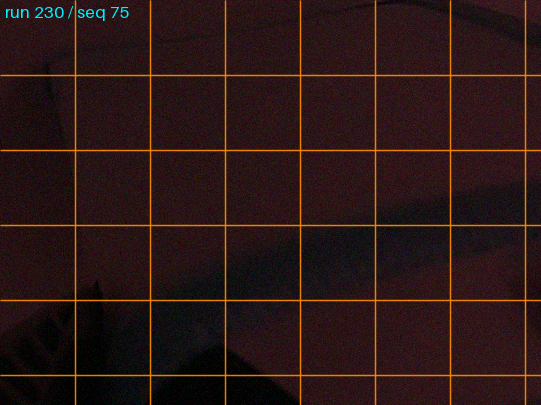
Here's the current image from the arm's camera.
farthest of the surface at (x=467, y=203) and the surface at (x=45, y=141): the surface at (x=45, y=141)
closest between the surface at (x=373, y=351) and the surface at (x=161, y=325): the surface at (x=161, y=325)
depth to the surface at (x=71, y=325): 12.8 centimetres
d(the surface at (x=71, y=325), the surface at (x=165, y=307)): 1.9 centimetres
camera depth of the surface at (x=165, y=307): 11.7 centimetres
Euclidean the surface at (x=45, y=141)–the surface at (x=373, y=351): 12.3 centimetres
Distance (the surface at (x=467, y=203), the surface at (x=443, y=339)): 16.2 centimetres
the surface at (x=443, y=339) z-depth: 28.4 centimetres
